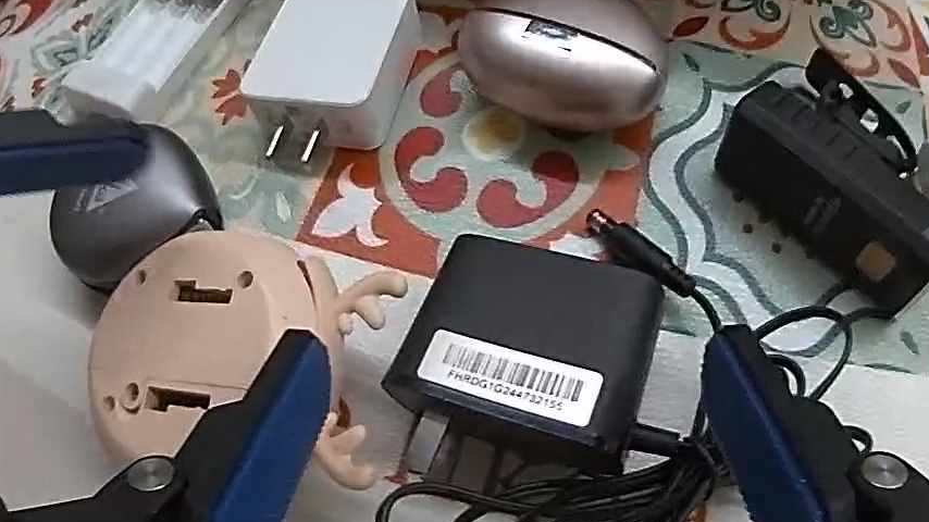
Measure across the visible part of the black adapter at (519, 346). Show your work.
True size ≈ 5.0 cm
Endpoints: (416, 317), (644, 381)
Size in pixels = sqrt((644 - 416)^2 + (381 - 317)^2) = 237 px
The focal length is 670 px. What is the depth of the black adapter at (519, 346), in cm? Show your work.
Depth = focal length * true size / size in pixels = 670 * 5.0 / 237 = 14.1 cm
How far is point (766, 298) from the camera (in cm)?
16.5
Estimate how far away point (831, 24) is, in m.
0.22
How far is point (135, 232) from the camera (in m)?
0.16
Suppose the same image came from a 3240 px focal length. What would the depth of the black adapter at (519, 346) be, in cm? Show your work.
Depth = focal length * true size / size in pixels = 3240 * 5.0 / 237 = 68.4 cm
